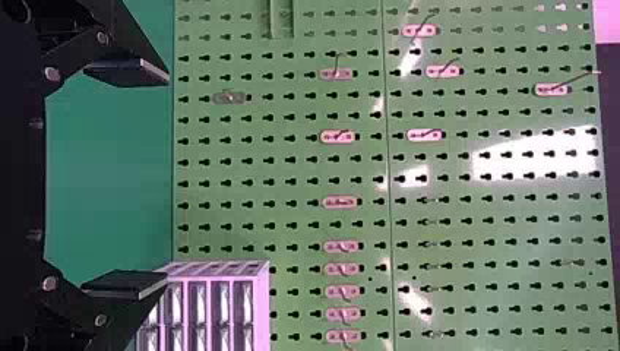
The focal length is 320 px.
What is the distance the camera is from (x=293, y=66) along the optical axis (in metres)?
0.740

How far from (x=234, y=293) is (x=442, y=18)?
2.488 feet

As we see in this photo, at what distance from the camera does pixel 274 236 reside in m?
0.717

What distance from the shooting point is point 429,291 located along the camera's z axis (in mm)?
707

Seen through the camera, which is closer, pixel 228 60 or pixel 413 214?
pixel 413 214

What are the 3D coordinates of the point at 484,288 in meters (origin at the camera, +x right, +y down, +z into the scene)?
(0.395, 0.250, 0.705)

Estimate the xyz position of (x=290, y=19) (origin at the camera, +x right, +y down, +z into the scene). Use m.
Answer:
(-0.045, -0.377, 0.751)

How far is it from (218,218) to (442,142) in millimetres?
542

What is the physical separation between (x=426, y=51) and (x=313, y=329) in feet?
2.264

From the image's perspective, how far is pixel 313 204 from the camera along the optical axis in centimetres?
74.4

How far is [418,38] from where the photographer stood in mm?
741

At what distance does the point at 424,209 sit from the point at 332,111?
308 millimetres

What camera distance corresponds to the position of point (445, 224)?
28.23 inches

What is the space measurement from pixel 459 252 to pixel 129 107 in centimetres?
74.1

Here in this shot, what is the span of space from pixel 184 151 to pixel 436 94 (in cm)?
60.4

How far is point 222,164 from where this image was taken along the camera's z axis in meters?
0.726

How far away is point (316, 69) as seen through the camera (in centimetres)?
73.9

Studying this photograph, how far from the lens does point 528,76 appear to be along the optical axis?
731mm

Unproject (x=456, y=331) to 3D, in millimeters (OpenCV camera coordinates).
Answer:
(330, 343, 700)
